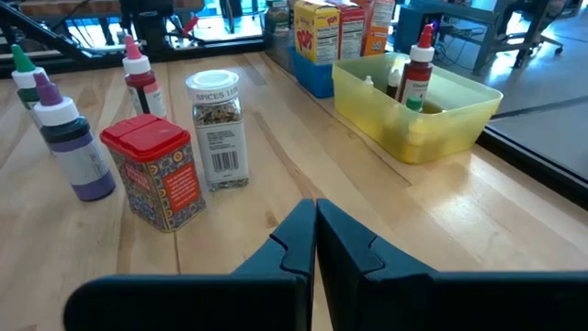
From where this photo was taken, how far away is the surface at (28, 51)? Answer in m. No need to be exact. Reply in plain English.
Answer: The surface at (28, 51) is at a depth of 0.60m.
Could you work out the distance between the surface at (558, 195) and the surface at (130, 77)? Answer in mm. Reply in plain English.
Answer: The surface at (558, 195) and the surface at (130, 77) sit about 469mm from each other.
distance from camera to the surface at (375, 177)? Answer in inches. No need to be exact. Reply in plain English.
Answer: From where the picture was taken, the surface at (375, 177) is about 12in away.
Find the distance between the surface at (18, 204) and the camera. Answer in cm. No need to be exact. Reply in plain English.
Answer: Looking through the camera, the surface at (18, 204) is about 28cm away.
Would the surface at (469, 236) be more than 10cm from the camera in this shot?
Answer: yep
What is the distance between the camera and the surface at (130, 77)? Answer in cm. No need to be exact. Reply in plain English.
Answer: The range from the camera to the surface at (130, 77) is 34cm.
